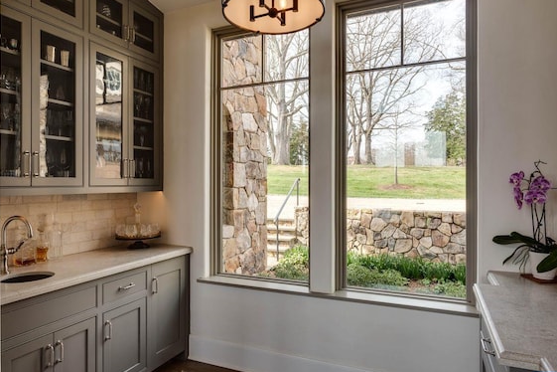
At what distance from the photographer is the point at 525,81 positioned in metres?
2.26

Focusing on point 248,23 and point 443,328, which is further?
point 443,328

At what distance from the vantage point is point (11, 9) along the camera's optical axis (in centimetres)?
212

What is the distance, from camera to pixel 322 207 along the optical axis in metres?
2.76

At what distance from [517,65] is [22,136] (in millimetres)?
2970

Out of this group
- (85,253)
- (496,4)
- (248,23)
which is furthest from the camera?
(85,253)

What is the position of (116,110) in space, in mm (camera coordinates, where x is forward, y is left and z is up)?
(2874, 1250, 579)

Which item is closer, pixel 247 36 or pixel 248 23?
pixel 248 23

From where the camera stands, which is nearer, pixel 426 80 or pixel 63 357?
pixel 63 357

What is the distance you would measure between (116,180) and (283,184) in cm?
130

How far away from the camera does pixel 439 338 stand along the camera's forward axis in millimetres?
2421

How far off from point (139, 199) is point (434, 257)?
2.55 metres

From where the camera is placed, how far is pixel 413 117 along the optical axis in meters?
2.64

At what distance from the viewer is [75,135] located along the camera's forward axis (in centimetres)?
254

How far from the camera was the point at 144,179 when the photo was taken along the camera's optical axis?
10.2 feet

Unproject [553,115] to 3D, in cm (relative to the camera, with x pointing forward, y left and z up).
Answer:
(221, -159, 40)

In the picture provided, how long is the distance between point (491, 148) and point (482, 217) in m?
0.42

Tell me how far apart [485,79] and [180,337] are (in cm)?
293

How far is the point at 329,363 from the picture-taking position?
8.86 ft

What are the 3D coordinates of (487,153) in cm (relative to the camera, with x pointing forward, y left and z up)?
(234, -129, 20)

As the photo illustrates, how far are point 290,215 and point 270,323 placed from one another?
2.80 feet

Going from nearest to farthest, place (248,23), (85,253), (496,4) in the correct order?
(248,23) → (496,4) → (85,253)

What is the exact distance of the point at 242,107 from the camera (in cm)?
323
